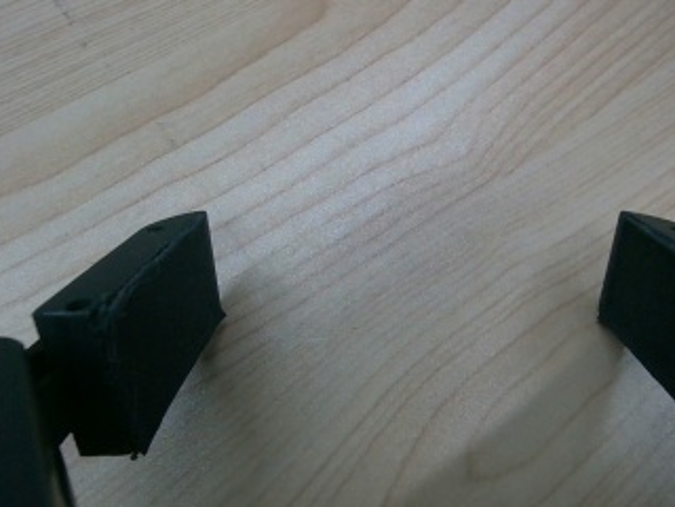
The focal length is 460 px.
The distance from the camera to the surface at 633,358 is 94 mm.
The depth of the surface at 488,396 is 94 mm.
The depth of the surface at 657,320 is 74 mm.
